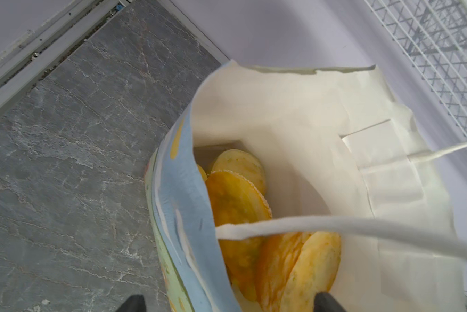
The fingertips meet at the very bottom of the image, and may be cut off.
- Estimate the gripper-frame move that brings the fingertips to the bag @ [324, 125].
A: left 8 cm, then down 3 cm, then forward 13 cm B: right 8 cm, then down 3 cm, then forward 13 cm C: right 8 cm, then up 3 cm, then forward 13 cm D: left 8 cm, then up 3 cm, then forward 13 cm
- C
